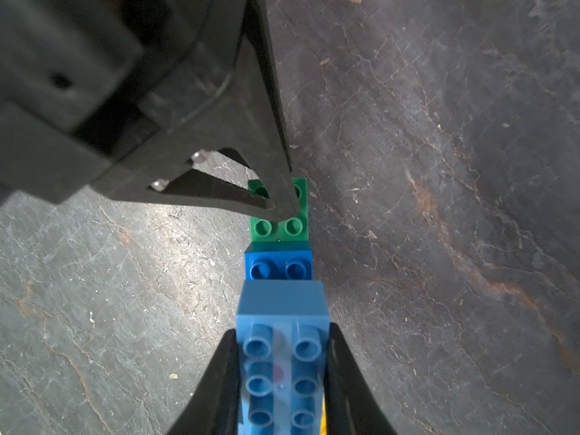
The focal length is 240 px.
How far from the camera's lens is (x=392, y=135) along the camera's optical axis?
16.3 cm

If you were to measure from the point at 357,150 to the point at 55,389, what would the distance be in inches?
11.32

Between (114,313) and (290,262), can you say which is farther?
(114,313)

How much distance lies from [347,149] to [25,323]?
0.897 feet

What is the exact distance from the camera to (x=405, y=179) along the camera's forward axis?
0.17m

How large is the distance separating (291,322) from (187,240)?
11.7 cm

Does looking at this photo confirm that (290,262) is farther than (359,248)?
No

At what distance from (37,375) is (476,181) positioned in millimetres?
351

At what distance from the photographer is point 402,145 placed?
163 mm

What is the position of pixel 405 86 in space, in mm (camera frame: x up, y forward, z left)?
(78, 159, -74)

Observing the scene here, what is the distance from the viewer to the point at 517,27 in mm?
155

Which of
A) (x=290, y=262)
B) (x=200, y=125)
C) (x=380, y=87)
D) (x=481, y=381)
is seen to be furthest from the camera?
(x=481, y=381)

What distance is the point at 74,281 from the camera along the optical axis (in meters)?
0.18

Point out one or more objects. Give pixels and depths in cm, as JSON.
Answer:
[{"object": "dark blue brick", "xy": [278, 265], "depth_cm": 11.3}]

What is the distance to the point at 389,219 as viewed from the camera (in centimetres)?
16.9

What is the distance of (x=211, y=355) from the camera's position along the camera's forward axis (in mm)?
181

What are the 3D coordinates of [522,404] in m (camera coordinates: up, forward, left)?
(-0.121, 0.183, -0.161)

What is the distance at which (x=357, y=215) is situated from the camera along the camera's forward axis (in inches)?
6.64
